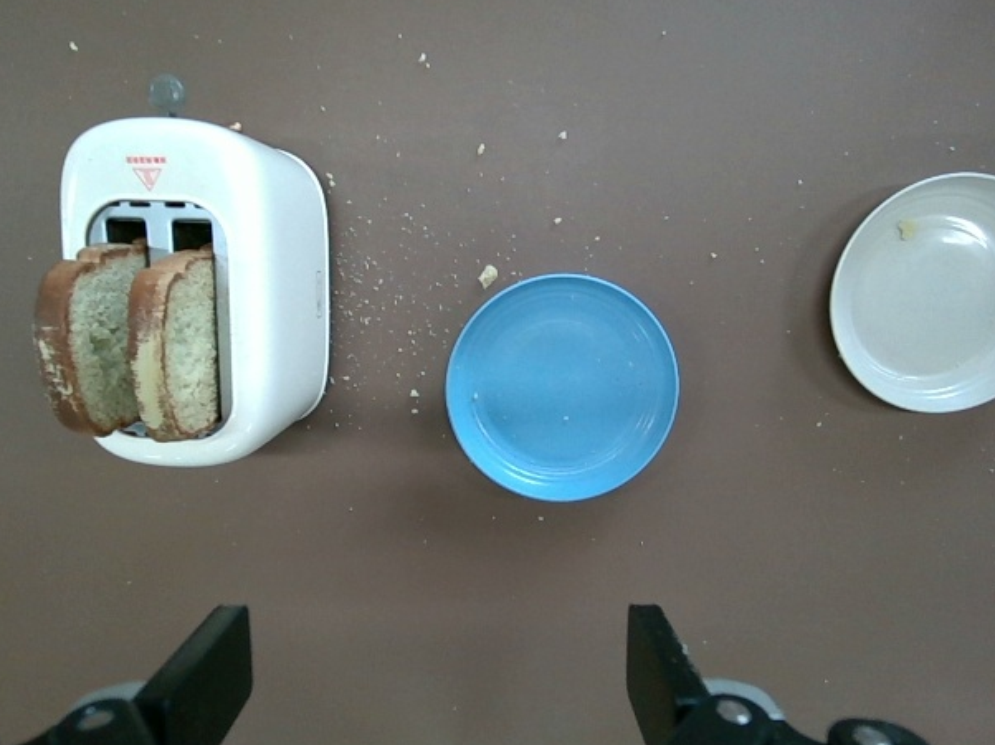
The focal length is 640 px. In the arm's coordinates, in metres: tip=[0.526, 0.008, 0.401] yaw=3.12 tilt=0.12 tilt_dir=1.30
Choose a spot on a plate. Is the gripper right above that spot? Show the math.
Plate: pixel (562, 370)
Spot straight below the gripper: (483, 353)
Error right in the image ≈ 0.068 m
Error up in the image ≈ -0.017 m
Image right, in the arm's axes = (cos(yaw), sin(yaw)) = (cos(3.12), sin(3.12)) = (-1.000, 0.022)
Image up, in the arm's axes = (-sin(yaw), cos(yaw)) = (-0.022, -1.000)
Move = error right * image right + error up * image up = 0.068 * (-1.000, 0.022) + (-0.017) * (-0.022, -1.000) = (-0.068, 0.018) m
New position = tip + move = (0.526, 0.008) + (-0.068, 0.018) = (0.458, 0.026) m
Distance to move = sqrt((-0.068)^2 + 0.018^2) = 0.070 m
Lined up (within 0.02 m)? 0.070 >= 0.02, so no
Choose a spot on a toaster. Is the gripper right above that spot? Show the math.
Toaster: pixel (169, 180)
Spot straight below the gripper: (483, 353)
Error right in the image ≈ -0.183 m
Error up in the image ≈ 0.134 m
Image right, in the arm's axes = (cos(yaw), sin(yaw)) = (cos(3.12), sin(3.12)) = (-1.000, 0.022)
Image up, in the arm's axes = (-sin(yaw), cos(yaw)) = (-0.022, -1.000)
Move = error right * image right + error up * image up = -0.183 * (-1.000, 0.022) + 0.134 * (-0.022, -1.000) = (0.180, -0.138) m
New position = tip + move = (0.526, 0.008) + (0.180, -0.138) = (0.706, -0.130) m
Distance to move = sqrt(0.180^2 + (-0.138)^2) = 0.227 m
Lined up (within 0.02 m)? 0.227 >= 0.02, so no
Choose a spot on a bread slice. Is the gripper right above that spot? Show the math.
Bread slice: pixel (81, 304)
Spot straight below the gripper: (483, 353)
Error right in the image ≈ -0.210 m
Error up in the image ≈ 0.065 m
Image right, in the arm's axes = (cos(yaw), sin(yaw)) = (cos(3.12), sin(3.12)) = (-1.000, 0.022)
Image up, in the arm's axes = (-sin(yaw), cos(yaw)) = (-0.022, -1.000)
Move = error right * image right + error up * image up = -0.210 * (-1.000, 0.022) + 0.065 * (-0.022, -1.000) = (0.209, -0.070) m
New position = tip + move = (0.526, 0.008) + (0.209, -0.070) = (0.735, -0.062) m
Distance to move = sqrt(0.209^2 + (-0.070)^2) = 0.220 m
Lined up (within 0.02 m)? 0.220 >= 0.02, so no
